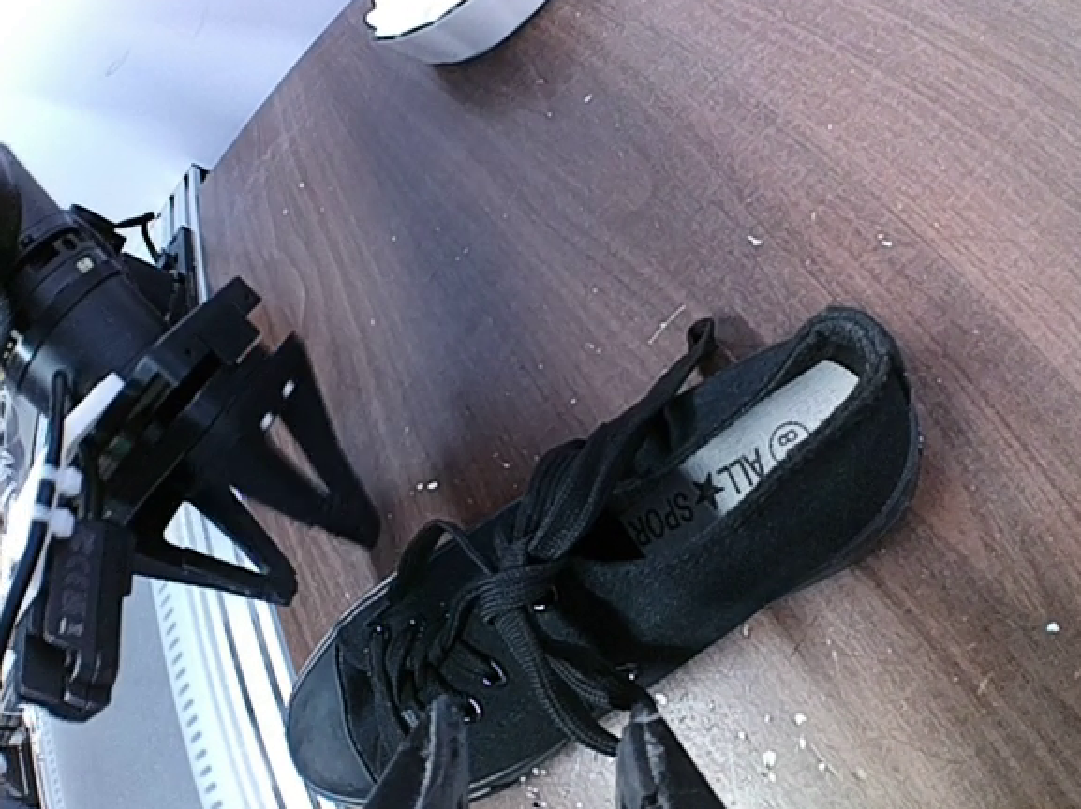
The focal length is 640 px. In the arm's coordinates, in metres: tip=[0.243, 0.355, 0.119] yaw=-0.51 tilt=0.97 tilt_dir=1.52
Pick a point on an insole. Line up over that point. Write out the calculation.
Insole: at (718, 478)
Spot straight below the gripper: (730, 685)
Error right in the picture ≈ 0.015 m
Error up in the picture ≈ 0.052 m
Picture right, in the arm's axes = (cos(yaw), sin(yaw)) = (cos(-0.51), sin(-0.51)) = (0.873, -0.488)
Picture up, in the arm's axes = (-sin(yaw), cos(yaw)) = (0.488, 0.873)
Move = error right * picture right + error up * picture up = 0.015 * (0.873, -0.488) + 0.052 * (0.488, 0.873) = (0.038, 0.038) m
New position = tip + move = (0.243, 0.355) + (0.038, 0.038) = (0.281, 0.393) m
Distance to move = sqrt(0.038^2 + 0.038^2) = 0.054 m
Already lined up (within 0.02 m)? 0.054 >= 0.02, so no
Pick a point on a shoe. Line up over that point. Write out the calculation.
Shoe: at (797, 489)
Spot straight below the gripper: (730, 685)
Error right in the picture ≈ 0.036 m
Error up in the picture ≈ 0.044 m
Picture right, in the arm's axes = (cos(yaw), sin(yaw)) = (cos(-0.51), sin(-0.51)) = (0.873, -0.488)
Picture up, in the arm's axes = (-sin(yaw), cos(yaw)) = (0.488, 0.873)
Move = error right * picture right + error up * picture up = 0.036 * (0.873, -0.488) + 0.044 * (0.488, 0.873) = (0.053, 0.021) m
New position = tip + move = (0.243, 0.355) + (0.053, 0.021) = (0.296, 0.376) m
Distance to move = sqrt(0.053^2 + 0.021^2) = 0.057 m
Already lined up (within 0.02 m)? 0.057 >= 0.02, so no
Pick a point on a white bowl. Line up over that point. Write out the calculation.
White bowl: at (473, 25)
Spot straight below the gripper: (730, 685)
Error right in the picture ≈ -0.078 m
Error up in the picture ≈ 0.326 m
Picture right, in the arm's axes = (cos(yaw), sin(yaw)) = (cos(-0.51), sin(-0.51)) = (0.873, -0.488)
Picture up, in the arm's axes = (-sin(yaw), cos(yaw)) = (0.488, 0.873)
Move = error right * picture right + error up * picture up = -0.078 * (0.873, -0.488) + 0.326 * (0.488, 0.873) = (0.091, 0.323) m
New position = tip + move = (0.243, 0.355) + (0.091, 0.323) = (0.334, 0.678) m
Distance to move = sqrt(0.091^2 + 0.323^2) = 0.336 m
Already lined up (within 0.02 m)? 0.336 >= 0.02, so no
